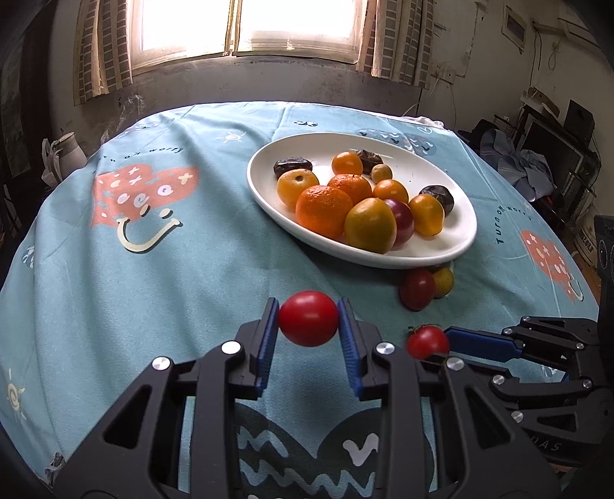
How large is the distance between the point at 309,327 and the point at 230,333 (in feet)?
0.207

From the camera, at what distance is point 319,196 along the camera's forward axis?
6.88 inches

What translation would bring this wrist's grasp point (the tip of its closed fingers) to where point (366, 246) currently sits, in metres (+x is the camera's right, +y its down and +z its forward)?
(0.040, -0.033, 0.025)

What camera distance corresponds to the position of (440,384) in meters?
0.061

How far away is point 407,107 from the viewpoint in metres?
0.971

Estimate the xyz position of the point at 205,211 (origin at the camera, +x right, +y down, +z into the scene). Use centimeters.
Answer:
(-9.7, -3.0, 20.9)

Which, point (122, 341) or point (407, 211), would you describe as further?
point (407, 211)

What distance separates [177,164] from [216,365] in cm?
27.6

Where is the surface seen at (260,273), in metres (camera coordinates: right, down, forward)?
(-0.035, 0.022, 0.174)

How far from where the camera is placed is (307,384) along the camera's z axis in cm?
12.2

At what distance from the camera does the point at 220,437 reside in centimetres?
4.0

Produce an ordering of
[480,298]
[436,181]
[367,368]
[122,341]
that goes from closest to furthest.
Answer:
[367,368]
[122,341]
[480,298]
[436,181]

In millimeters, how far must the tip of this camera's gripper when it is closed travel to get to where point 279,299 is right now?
37

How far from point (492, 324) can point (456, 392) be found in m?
0.160

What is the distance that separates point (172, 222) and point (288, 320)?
15.6cm

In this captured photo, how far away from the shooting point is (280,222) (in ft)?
0.556

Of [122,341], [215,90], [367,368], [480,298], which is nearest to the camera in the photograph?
[367,368]

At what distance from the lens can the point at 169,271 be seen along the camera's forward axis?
160 millimetres

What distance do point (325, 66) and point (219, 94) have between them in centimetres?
48.1

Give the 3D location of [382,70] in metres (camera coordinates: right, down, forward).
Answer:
(0.282, -0.647, 0.676)

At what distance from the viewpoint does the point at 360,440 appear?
0.323 ft

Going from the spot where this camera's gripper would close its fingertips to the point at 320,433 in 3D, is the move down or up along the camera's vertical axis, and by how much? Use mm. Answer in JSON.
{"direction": "down", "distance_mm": 72}

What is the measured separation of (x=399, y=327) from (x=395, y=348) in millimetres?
87

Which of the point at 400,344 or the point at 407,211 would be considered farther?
the point at 407,211

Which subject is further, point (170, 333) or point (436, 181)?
point (436, 181)

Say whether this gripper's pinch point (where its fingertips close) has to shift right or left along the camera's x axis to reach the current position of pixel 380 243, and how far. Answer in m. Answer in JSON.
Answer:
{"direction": "right", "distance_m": 0.050}

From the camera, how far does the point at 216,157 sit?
10.40 inches
